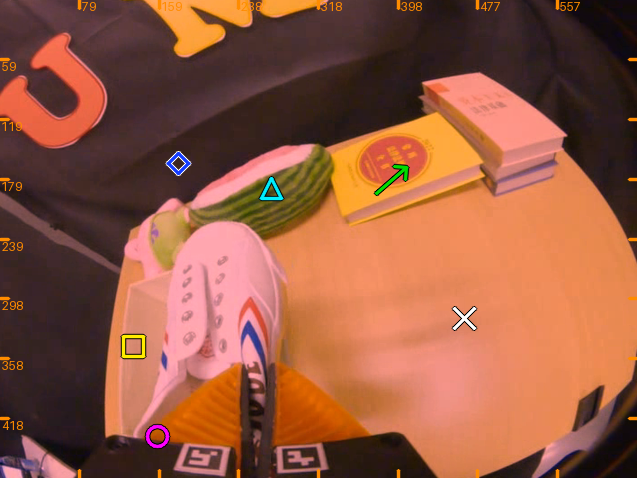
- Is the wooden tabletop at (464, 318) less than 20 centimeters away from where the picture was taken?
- No.
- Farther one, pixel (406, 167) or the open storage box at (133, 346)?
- Pixel (406, 167).
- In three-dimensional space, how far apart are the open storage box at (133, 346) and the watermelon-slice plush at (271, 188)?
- 35.8 centimeters.
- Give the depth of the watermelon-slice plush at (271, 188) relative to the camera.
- 48.0 centimeters.
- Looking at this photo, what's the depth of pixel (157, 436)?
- 6.6 centimeters.
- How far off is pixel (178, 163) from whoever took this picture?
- 67.9 centimeters.
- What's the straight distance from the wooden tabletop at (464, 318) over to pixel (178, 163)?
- 73.5 centimeters.
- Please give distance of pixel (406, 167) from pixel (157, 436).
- 53.3 centimeters.
